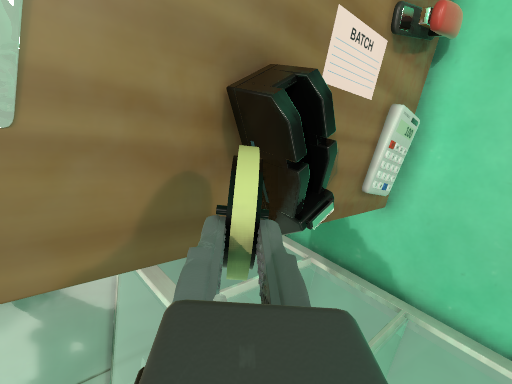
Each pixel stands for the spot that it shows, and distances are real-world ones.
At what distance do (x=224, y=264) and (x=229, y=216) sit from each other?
3.4cm

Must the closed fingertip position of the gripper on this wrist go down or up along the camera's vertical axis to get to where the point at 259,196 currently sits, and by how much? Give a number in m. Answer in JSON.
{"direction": "up", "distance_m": 0.020}

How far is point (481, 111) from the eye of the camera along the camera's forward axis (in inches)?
18.99

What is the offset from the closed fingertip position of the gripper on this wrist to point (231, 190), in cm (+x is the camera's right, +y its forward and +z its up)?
(-0.5, -0.9, 2.3)

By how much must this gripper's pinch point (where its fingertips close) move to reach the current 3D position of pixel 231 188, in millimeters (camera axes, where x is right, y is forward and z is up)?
(-5, -8, 24)

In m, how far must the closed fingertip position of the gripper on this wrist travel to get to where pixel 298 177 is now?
0.089

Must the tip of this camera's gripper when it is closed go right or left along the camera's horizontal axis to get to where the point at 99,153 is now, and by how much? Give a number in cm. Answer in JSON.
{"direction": "left", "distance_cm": 9.2}

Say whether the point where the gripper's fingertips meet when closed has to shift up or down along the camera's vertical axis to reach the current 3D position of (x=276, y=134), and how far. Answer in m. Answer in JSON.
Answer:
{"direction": "up", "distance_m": 0.066}

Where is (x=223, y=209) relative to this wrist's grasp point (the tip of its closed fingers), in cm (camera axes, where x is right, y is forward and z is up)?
(-1.2, 2.1, 1.1)

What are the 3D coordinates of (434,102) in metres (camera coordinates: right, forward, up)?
(0.320, 0.529, 0.160)

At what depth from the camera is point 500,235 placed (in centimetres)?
47.5

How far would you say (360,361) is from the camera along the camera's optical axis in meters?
0.039

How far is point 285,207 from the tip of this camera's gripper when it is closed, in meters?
0.117

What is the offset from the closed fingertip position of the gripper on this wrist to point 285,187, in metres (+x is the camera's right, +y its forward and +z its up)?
(0.034, 0.091, 0.026)

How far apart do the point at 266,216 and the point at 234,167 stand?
0.137 ft

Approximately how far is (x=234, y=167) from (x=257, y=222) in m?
0.034

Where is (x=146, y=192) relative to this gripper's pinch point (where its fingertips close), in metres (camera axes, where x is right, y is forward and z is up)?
(-0.074, 0.054, 0.022)

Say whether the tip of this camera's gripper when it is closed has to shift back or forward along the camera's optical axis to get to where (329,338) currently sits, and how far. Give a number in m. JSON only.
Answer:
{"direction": "back", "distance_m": 0.124}

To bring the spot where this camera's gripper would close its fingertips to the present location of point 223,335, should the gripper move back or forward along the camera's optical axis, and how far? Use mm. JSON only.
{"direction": "back", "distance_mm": 126}

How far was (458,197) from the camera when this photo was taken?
1.681 ft
